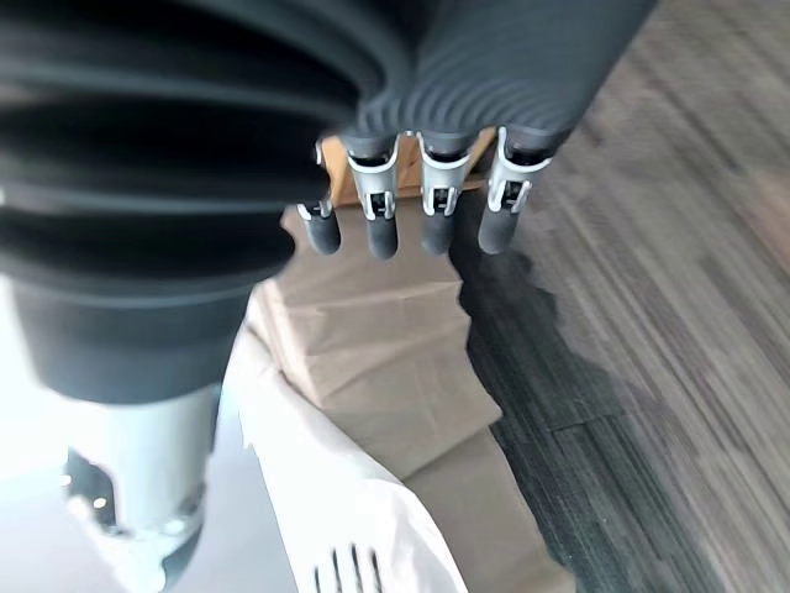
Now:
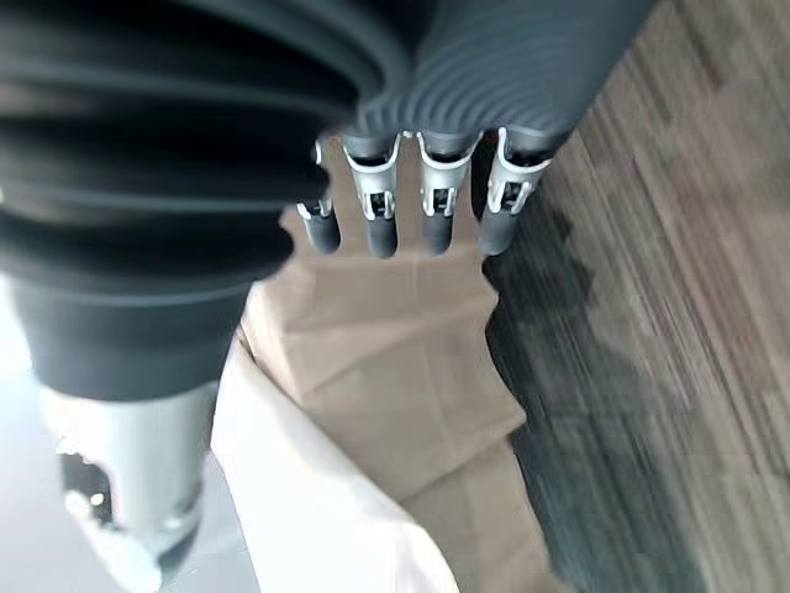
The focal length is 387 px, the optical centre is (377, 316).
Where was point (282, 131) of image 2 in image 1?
on the gripper
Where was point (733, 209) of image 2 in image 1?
[640, 229]
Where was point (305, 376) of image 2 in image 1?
[323, 386]
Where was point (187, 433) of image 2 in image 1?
on the gripper
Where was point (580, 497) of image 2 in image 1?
[595, 507]
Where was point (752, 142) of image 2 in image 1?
[639, 179]
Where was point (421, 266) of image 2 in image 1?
[407, 302]
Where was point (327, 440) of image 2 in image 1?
[339, 431]
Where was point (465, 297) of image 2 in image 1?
[446, 321]
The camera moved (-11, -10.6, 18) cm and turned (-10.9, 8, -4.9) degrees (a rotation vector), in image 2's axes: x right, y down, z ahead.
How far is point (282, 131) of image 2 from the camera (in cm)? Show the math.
Same point in image 1: it moves with the camera, so can't triangulate
Depth by eye ≈ 6.0 cm
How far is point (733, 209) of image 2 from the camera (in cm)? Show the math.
Same point in image 1: (640, 229)
Lens distortion: small
With the camera's turn undone = (640, 229) rotated by (10.9, -8, 4.9) degrees = (588, 179)
Shift in x = 588 - 733 = -145 px
Pixels from centre = 588 - 377 = 211 px
Depth = (focal length · move right - pixels from centre · move ahead) / shift = (387 · (-11) - 211 · 18) / (-145) = (-4257 - 3798) / (-145) = -8055 / (-145) = 55.6 cm
